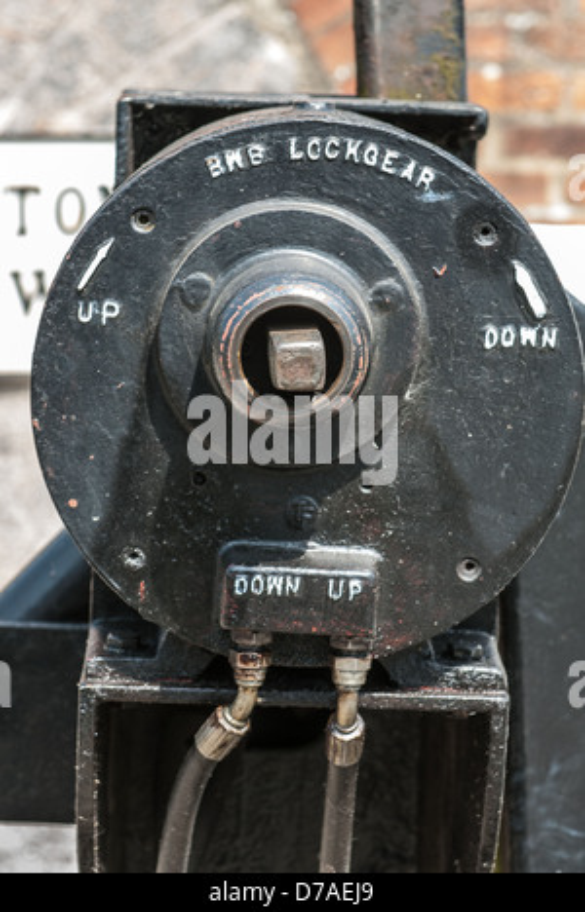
Seen from the camera, the hydraulic hose at column 207, row 760 lies at a depth of 107.3cm.
Comparing the central hub at column 291, row 332 with the spot at pixel column 562, row 733, the object at greater depth is the spot at pixel column 562, row 733.
Looking through the camera, the metal coupling at column 221, row 735 is about 105.6cm away.
Comparing how far the spot at pixel column 125, row 723 and the spot at pixel column 406, row 258 are from the camera, the farther is the spot at pixel column 125, row 723.
Between the central hub at column 291, row 332 and the metal coupling at column 221, row 735, the distance is 22.6cm.
In this image, the depth of the spot at pixel column 474, row 632 is roughly 110.4cm.
Between the spot at pixel column 406, row 258 and the hydraulic hose at column 207, row 760, the distance is 28.9cm.
